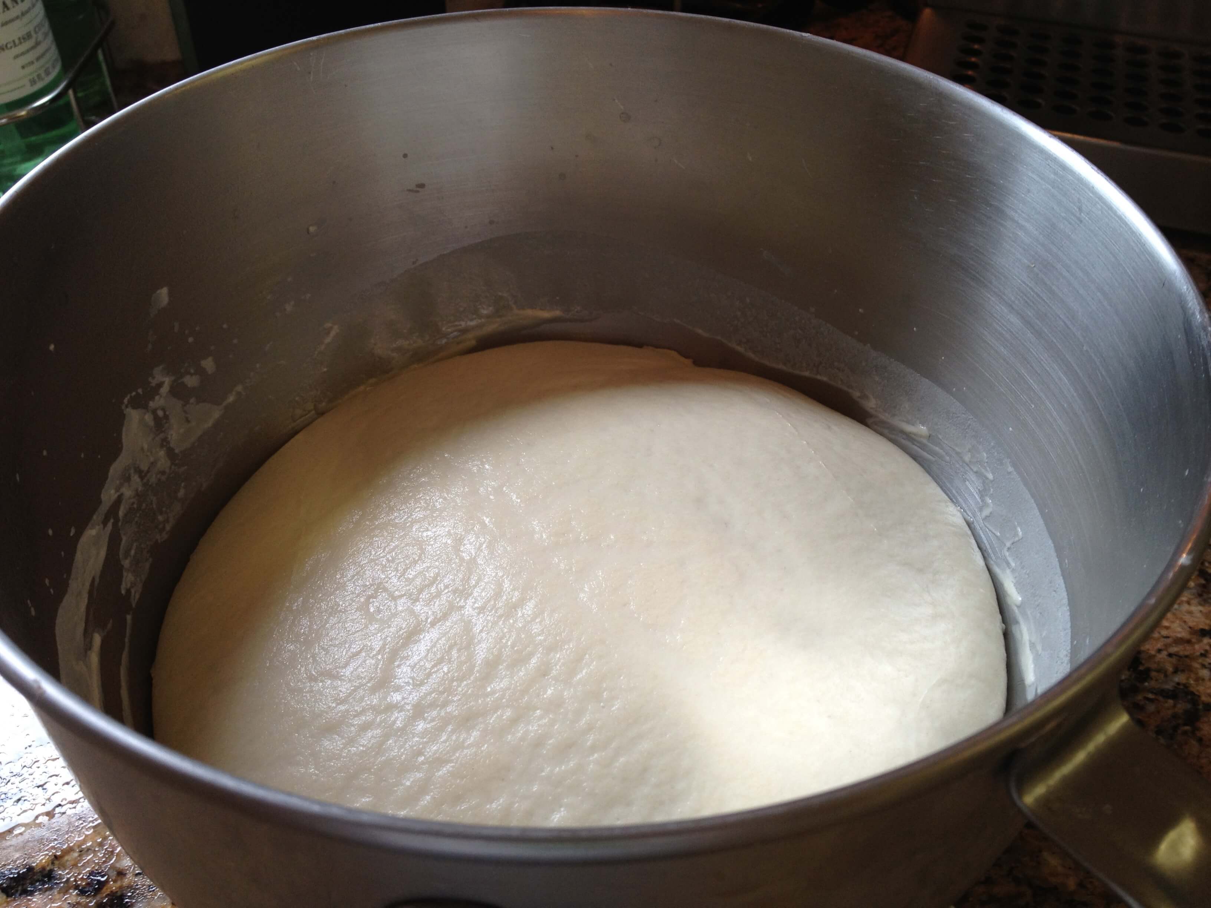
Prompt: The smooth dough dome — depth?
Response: about 0.305 meters

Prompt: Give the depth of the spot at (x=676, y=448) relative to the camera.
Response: about 0.340 meters

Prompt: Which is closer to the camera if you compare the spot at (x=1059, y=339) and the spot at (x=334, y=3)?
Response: the spot at (x=1059, y=339)

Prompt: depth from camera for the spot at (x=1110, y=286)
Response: about 0.278 meters

